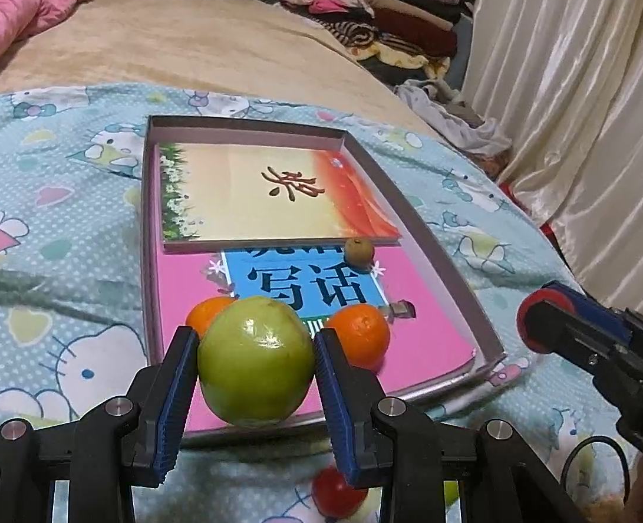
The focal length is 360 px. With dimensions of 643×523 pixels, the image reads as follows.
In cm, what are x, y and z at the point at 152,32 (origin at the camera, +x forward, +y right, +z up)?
(63.9, -36.4, 52.4)

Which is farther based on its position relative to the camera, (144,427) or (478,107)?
(478,107)

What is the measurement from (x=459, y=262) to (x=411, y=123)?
0.425 m

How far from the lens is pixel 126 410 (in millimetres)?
71

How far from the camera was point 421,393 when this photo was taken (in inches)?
7.71

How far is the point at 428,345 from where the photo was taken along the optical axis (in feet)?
0.831

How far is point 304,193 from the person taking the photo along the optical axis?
12.73 inches

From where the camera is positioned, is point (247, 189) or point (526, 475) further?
point (247, 189)

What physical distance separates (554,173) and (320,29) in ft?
3.758

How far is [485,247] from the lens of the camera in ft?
1.159

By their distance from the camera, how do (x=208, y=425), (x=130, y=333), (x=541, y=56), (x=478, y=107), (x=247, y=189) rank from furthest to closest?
(x=478, y=107) > (x=541, y=56) > (x=247, y=189) > (x=130, y=333) > (x=208, y=425)

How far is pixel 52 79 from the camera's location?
36.2 centimetres

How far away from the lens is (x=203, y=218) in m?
0.260

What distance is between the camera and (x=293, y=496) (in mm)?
165

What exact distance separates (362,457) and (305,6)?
1777 millimetres

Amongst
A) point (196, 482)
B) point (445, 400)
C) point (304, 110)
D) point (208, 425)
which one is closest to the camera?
point (196, 482)

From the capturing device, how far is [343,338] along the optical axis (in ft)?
0.663

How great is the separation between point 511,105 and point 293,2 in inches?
45.45

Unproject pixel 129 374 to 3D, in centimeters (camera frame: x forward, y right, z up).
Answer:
(17.1, -10.1, -6.3)

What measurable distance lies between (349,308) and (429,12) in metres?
1.868

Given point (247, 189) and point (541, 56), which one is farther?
point (541, 56)

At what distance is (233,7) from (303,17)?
409 millimetres

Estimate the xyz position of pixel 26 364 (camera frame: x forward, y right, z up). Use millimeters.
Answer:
(146, -159, -61)
